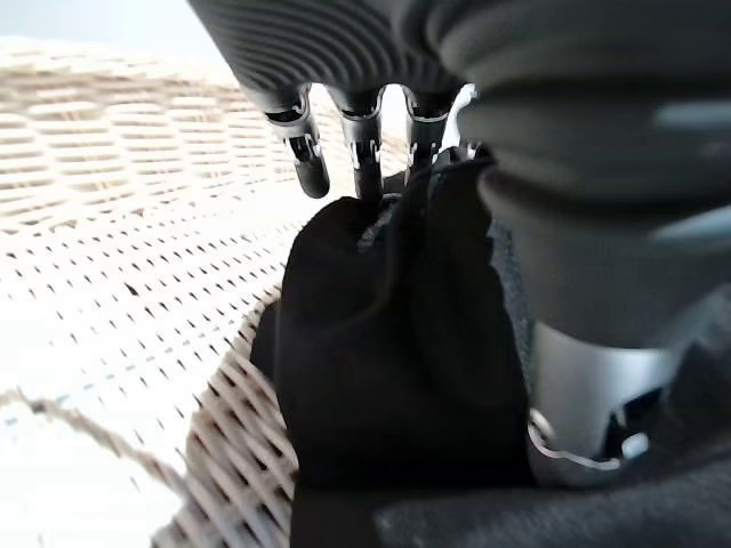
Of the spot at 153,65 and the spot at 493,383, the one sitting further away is the spot at 153,65.
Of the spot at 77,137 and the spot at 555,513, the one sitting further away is the spot at 77,137.
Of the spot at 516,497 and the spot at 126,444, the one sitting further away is the spot at 126,444.
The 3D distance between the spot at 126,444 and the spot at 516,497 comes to 11 cm.
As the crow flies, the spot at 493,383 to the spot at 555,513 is 3 cm.
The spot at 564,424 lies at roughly 7 cm from the camera.
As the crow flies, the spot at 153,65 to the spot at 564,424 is 22 cm.
